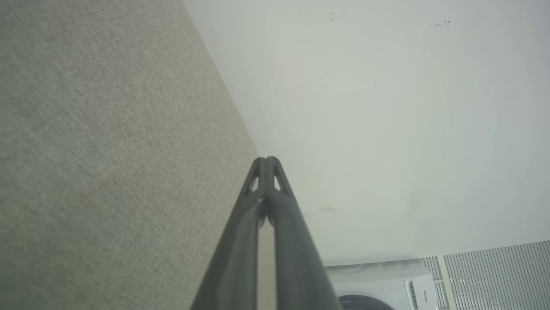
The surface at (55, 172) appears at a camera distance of 121 millimetres.
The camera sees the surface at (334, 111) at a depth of 652 millimetres.
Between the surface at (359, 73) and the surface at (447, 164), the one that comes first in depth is the surface at (359, 73).
